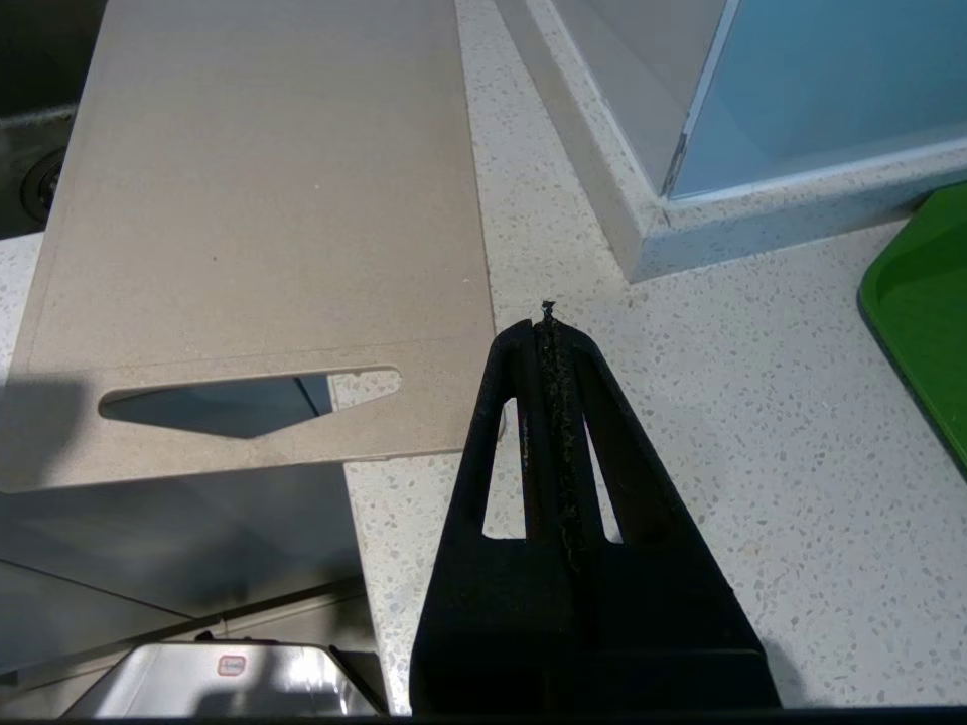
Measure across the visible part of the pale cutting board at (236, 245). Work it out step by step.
Actual size ≈ 24.7 cm
Endpoints: (42, 245), (482, 245)
Size in the image = 482 - 42 = 440 px
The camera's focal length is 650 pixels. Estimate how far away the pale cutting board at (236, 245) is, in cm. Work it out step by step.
Depth = focal length * actual size / size in the image = 650 * 24.7 / 440 = 36.5 cm
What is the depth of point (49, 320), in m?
0.341
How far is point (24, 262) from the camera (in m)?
0.365
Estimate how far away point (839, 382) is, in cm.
32.2
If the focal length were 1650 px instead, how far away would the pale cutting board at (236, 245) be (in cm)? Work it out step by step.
Depth = focal length * actual size / size in the image = 1650 * 24.7 / 440 = 92.6 cm
